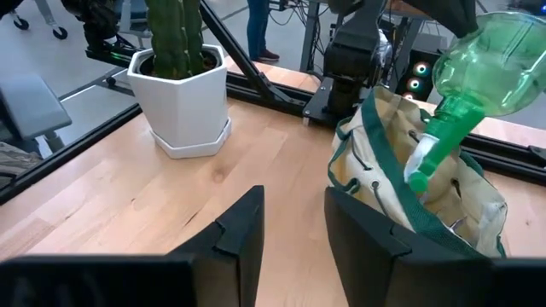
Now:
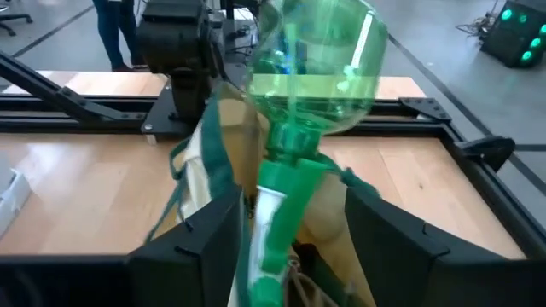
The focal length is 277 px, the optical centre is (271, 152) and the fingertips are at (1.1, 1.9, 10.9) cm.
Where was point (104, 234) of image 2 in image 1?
[272, 171]
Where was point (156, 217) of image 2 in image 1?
[305, 170]
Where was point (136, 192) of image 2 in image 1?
[292, 152]
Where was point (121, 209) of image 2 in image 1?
[282, 160]
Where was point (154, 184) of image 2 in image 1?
[304, 150]
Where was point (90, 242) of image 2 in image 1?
[263, 172]
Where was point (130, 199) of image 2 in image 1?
[288, 155]
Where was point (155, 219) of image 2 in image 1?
[304, 171]
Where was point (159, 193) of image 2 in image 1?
[307, 155]
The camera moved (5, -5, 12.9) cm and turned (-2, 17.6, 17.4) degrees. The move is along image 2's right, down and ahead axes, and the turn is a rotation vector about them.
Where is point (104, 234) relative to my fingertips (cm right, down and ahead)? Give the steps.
In image 1: (272, 171)
Lens distortion: small
With the camera's turn undone = (272, 171) rotated by (2, -17.6, -17.4) degrees = (190, 174)
Parallax in x = 190 - 104 = 86 px
Pixels from centre = 190 - 271 = -81 px
Depth = (focal length * move right - pixels from centre * move ahead) / parallax = (277 * 5 - (-81) * 12.9) / 86 = (1385 - (-1044.9)) / 86 = 2429.9 / 86 = 28.3 cm
Right of the camera ~ -17.2 cm
Down from the camera ~ 8.5 cm
Offset = (right, down, depth) - fingertips = (-17.2, 8.5, 28.3) - (1.1, 1.9, 10.9) = (-18.3, 6.6, 17.4) cm
Between the fingers? no
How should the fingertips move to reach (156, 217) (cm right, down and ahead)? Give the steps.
In image 1: (305, 170)
Lens distortion: small
With the camera's turn undone = (305, 170) rotated by (2, -17.6, -17.4) degrees = (223, 162)
Parallax in x = 223 - 156 = 67 px
Pixels from centre = 223 - 271 = -48 px
Depth = (focal length * move right - pixels from centre * move ahead) / parallax = (277 * 5 - (-48) * 12.9) / 67 = (1385 - (-619.2)) / 67 = 2004.2 / 67 = 29.9 cm
Right of the camera = (x - centre x) * depth / focal length = (156 - 271) * 29.9 / 277 = -12.4 cm
Down from the camera = (y - centre y) * depth / focal length = (217 - 152) * 29.9 / 277 = 7.0 cm
Offset = (right, down, depth) - fingertips = (-12.4, 7.0, 29.9) - (1.1, 1.9, 10.9) = (-13.5, 5.1, 19.0) cm
Between the fingers? no
